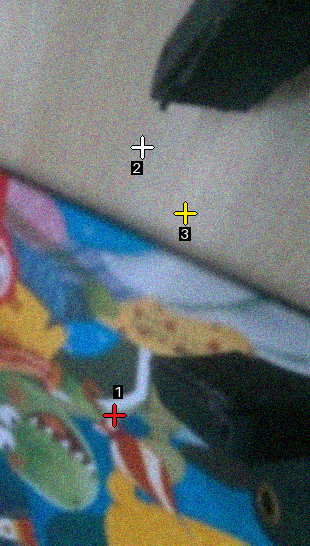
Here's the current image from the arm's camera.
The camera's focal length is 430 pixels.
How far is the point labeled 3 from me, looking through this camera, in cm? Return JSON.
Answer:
{"estimate_cm": 12.9}
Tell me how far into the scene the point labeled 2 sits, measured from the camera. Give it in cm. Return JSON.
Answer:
{"estimate_cm": 13.0}
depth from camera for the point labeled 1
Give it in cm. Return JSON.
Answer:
{"estimate_cm": 15.0}
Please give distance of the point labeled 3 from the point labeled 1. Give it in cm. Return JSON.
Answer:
{"estimate_cm": 7.5}
